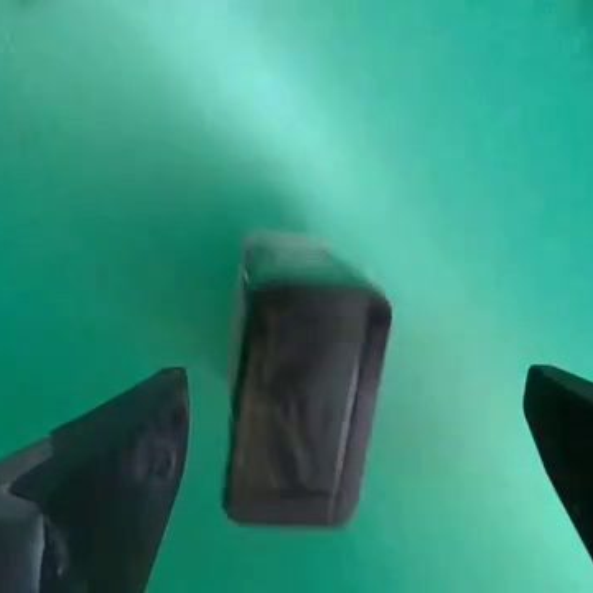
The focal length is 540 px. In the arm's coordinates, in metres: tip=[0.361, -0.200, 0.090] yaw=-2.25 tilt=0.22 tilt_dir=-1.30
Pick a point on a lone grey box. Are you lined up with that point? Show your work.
Lone grey box: at (303, 401)
Where the gripper would land: (358, 381)
Error right in the picture ≈ -0.012 m
Error up in the picture ≈ -0.003 m
Picture right, in the arm's axes = (cos(yaw), sin(yaw)) = (cos(-2.25), sin(-2.25)) = (-0.628, -0.778)
Picture up, in the arm's axes = (-sin(yaw), cos(yaw)) = (0.778, -0.628)
Move = error right * picture right + error up * picture up = -0.012 * (-0.628, -0.778) + (-0.003) * (0.778, -0.628) = (0.005, 0.011) m
Target = tip + move = (0.361, -0.200) + (0.005, 0.011) = (0.366, -0.189) m
Length of the move = sqrt(0.005^2 + 0.011^2) = 0.012 m
Lined up (within 0.02 m)? 0.012 < 0.02, so yes
